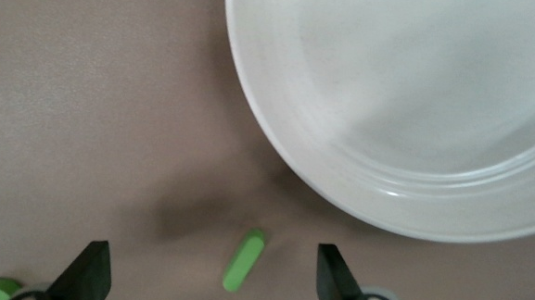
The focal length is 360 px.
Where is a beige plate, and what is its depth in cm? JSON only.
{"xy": [266, 120], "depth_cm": 13.9}
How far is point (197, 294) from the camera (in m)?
0.181
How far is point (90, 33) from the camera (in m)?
0.157
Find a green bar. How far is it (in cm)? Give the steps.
Pixel: (245, 260)
Edges: (226, 289), (261, 230)
Apparent span = √((261 − 226)² + (289 − 230)²) = 69 px
True span ≈ 3.5 cm
Distance = focal length × true span / apparent span = 360 × 3.5 / 69 = 18.3 cm
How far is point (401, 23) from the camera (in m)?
0.152
